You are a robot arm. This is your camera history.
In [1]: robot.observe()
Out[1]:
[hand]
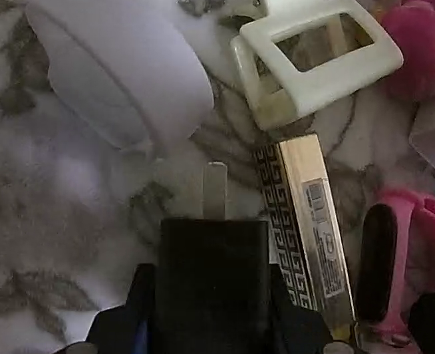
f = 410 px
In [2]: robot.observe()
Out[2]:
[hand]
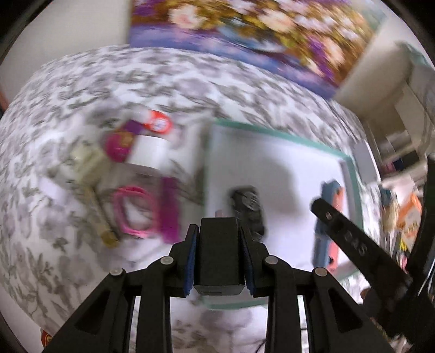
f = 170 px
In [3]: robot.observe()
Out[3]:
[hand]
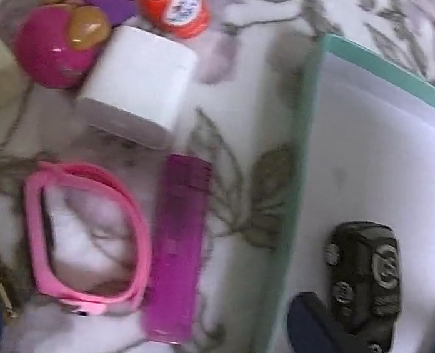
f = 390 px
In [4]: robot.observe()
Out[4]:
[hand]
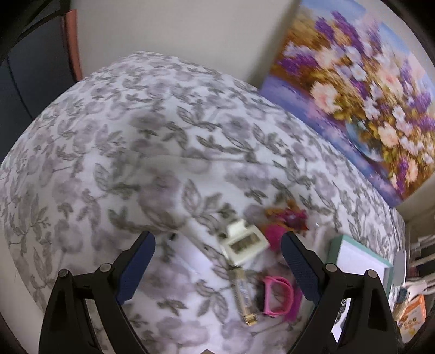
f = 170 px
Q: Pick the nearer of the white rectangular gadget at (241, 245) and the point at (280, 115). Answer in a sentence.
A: From the camera's viewpoint, the closer of the white rectangular gadget at (241, 245) and the point at (280, 115) is the white rectangular gadget at (241, 245).
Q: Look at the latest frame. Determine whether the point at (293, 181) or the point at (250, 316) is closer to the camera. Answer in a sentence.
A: Checking the point at (293, 181) against the point at (250, 316), the one with less depth is the point at (250, 316).
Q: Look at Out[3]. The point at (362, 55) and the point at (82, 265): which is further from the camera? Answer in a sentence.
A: Between the point at (362, 55) and the point at (82, 265), the greater distance from the camera belongs to the point at (362, 55).
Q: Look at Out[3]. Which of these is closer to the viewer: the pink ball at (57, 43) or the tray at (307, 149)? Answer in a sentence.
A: Between the pink ball at (57, 43) and the tray at (307, 149), the lens is nearest to the pink ball.
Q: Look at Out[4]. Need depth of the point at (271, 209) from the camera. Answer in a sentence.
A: The range from the camera to the point at (271, 209) is 236 mm.
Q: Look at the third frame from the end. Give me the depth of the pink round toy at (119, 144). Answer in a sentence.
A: The camera is separated from the pink round toy at (119, 144) by 170 mm.
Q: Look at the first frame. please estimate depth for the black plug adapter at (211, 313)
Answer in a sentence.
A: The picture puts the black plug adapter at (211, 313) at a depth of 93 mm.
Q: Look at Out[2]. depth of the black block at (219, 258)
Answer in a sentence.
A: From the lens, the black block at (219, 258) is about 94 mm away.
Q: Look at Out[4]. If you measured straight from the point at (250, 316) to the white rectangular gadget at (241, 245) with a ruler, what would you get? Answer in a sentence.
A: Taking depth into account, the point at (250, 316) and the white rectangular gadget at (241, 245) are 95 mm apart.
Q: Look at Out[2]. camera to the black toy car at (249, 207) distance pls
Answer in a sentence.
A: In camera coordinates, the black toy car at (249, 207) has a depth of 182 mm.
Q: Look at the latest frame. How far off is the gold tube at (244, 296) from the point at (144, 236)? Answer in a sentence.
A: In the real scene, the point at (144, 236) and the gold tube at (244, 296) are separated by 145 mm, point to point.
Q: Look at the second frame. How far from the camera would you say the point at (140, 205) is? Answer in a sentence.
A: Relative to the camera, the point at (140, 205) sits at a depth of 187 mm.
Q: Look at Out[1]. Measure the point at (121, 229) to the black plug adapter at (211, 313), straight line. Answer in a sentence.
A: Measured in 3D, the distance from the point at (121, 229) to the black plug adapter at (211, 313) is 45 mm.
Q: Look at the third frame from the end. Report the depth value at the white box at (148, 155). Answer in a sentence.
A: The camera is separated from the white box at (148, 155) by 181 mm.
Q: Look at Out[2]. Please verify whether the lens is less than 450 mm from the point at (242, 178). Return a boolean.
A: true
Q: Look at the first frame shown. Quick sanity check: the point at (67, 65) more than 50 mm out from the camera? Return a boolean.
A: true
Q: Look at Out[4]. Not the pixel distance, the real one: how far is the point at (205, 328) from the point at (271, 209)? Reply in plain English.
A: Straight-line distance, the point at (205, 328) to the point at (271, 209): 191 mm.
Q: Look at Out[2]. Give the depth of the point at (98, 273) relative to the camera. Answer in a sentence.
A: The distance from the camera to the point at (98, 273) is 147 mm.
